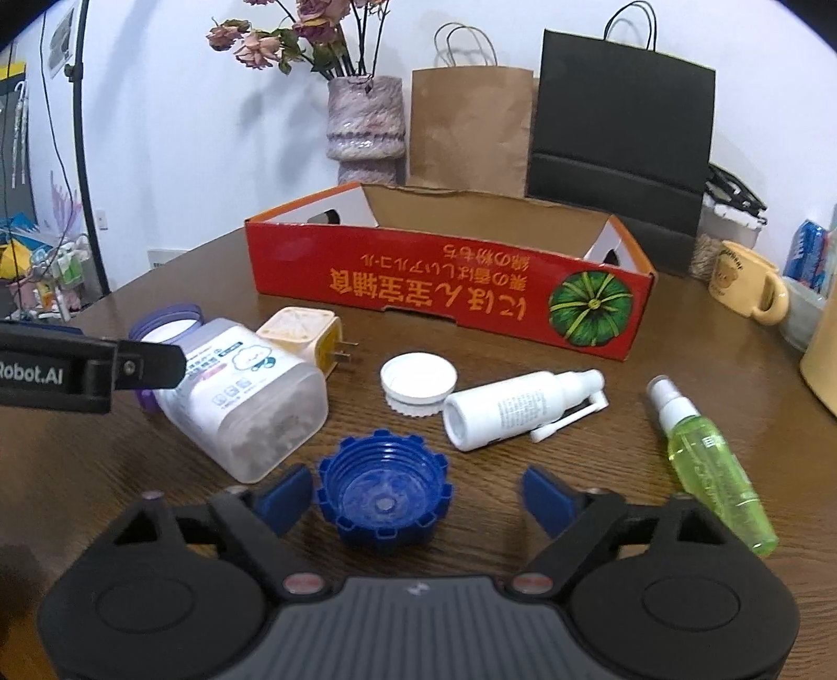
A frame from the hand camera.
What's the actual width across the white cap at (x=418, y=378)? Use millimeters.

approximately 39 millimeters

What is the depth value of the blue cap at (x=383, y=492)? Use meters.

approximately 0.138 meters

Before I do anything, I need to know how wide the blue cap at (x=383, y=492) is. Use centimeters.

approximately 4.7 centimeters

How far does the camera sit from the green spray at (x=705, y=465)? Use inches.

approximately 5.7 inches

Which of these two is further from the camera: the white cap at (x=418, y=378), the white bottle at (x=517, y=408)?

the white cap

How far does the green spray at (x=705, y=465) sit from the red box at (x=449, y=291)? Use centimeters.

approximately 20.2 centimeters

